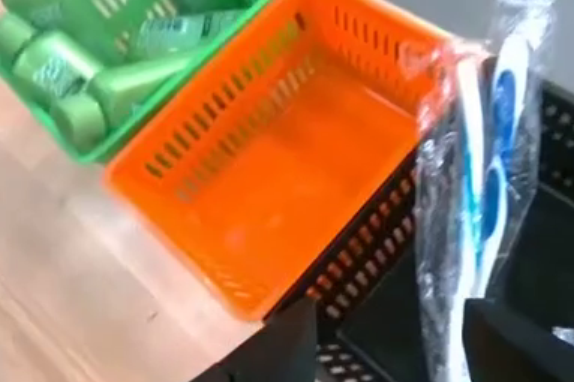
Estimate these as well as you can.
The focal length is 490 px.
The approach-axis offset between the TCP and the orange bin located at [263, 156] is 18.4 centimetres.
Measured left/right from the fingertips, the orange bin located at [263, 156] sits 6.3 centimetres to the left.
